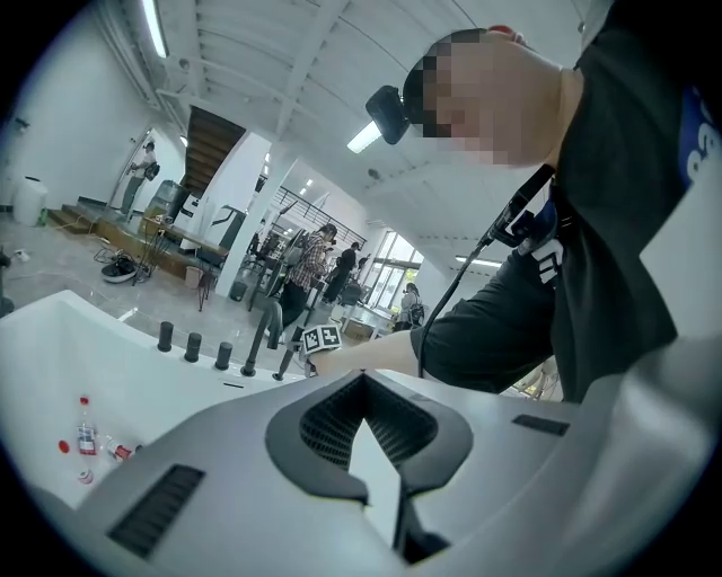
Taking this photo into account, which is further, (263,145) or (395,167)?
(263,145)

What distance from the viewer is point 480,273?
14.083 feet

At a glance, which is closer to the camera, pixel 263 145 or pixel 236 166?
pixel 236 166

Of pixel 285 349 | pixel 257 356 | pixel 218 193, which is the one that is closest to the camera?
pixel 257 356

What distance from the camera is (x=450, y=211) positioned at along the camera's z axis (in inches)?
104.84

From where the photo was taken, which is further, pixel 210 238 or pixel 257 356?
pixel 210 238

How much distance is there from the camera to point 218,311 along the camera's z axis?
5.861 ft

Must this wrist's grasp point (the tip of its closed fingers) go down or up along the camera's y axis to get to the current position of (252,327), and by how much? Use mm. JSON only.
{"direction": "down", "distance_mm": 452}

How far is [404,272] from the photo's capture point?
17.213 ft

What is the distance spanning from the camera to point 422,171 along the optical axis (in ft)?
6.481

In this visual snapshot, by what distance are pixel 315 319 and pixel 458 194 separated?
330.8cm

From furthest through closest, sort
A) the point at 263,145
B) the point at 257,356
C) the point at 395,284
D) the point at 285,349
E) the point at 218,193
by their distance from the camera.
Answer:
1. the point at 395,284
2. the point at 263,145
3. the point at 218,193
4. the point at 285,349
5. the point at 257,356

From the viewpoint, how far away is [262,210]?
2.377 meters

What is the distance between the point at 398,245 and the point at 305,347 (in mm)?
5451

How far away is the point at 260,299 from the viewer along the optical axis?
111.40 inches

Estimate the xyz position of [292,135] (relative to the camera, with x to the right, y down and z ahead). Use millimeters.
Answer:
(-1187, -2623, 2215)

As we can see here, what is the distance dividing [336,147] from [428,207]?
1.943 m

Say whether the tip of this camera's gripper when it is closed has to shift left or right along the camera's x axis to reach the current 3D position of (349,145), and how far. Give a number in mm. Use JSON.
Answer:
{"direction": "left", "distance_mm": 171}

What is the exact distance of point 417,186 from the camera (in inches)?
97.84

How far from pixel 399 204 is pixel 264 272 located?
286.2 centimetres

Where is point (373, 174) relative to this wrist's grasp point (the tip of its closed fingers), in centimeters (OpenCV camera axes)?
(16.1, -166.4, 201.9)

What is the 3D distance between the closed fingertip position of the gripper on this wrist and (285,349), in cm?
208.8

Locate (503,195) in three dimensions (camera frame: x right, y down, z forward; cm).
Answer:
(188.6, -123.7, 170.6)

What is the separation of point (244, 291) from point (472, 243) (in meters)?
4.406

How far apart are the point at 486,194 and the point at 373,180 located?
1.939m

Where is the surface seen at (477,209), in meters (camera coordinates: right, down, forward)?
(1.828, -1.253, 2.240)

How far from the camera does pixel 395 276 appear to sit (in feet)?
17.789
